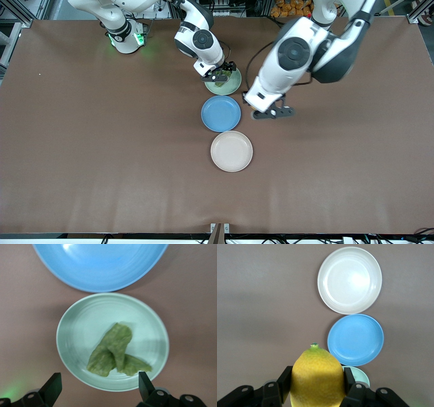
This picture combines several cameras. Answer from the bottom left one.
(1) Estimate the vertical offset, in the gripper's own frame, from the end-effector axis to the mint green plate located at (78, 329). In meters, please. Tell me briefly.
Solution: Looks like 0.043 metres up.
(2) how far ahead of the gripper tips is the mint green plate located at (78, 329) along its axis
In meters, please. Tell me briefly.
Solution: Approximately 0.092 metres.
(3) The mint green plate located at (78, 329), left or right of the fingertips, and how much? In meters, please. Tell me briefly.
Solution: Something like 0.047 metres to the left.
